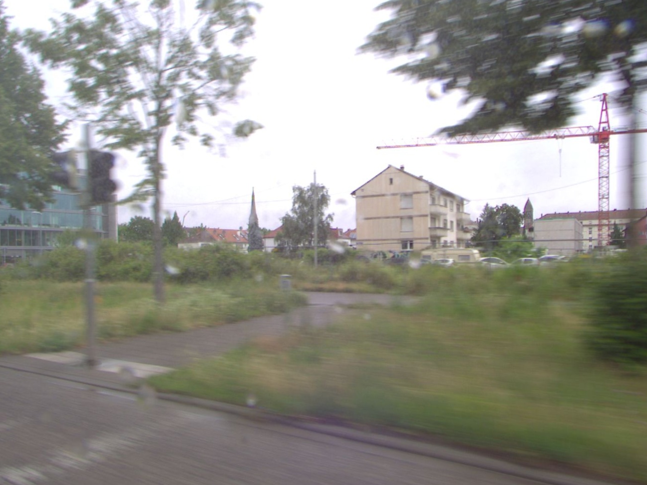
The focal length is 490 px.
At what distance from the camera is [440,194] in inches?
2558

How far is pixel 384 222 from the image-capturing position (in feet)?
208

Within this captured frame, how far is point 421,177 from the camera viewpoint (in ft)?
245

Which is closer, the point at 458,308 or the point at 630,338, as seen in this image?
the point at 630,338

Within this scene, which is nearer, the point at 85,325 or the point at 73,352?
the point at 73,352

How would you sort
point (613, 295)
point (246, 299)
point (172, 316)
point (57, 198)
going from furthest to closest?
1. point (57, 198)
2. point (246, 299)
3. point (172, 316)
4. point (613, 295)

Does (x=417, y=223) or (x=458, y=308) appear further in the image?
(x=417, y=223)

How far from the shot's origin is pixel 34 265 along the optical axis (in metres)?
32.0

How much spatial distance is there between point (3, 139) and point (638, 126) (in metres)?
17.1

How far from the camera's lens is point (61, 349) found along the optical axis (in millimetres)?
8292

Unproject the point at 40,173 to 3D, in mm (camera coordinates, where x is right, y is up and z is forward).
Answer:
(-10408, 2422, 18030)

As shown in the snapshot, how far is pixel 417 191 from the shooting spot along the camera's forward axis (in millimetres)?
61368

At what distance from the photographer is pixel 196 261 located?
2476 centimetres

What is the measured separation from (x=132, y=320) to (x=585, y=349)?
8.75 metres

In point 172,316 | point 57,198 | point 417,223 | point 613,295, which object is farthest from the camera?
point 417,223

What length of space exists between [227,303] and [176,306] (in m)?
1.52

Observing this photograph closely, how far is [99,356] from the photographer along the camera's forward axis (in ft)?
25.6

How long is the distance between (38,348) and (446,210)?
196 feet

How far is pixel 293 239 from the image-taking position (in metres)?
68.3

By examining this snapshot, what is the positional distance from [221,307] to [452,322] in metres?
5.42

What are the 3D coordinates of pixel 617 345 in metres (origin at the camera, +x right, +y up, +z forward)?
(3.84, -1.30, 6.41)

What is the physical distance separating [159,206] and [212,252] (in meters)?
13.6

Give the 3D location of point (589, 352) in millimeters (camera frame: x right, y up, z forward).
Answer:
(3654, -1457, 6721)
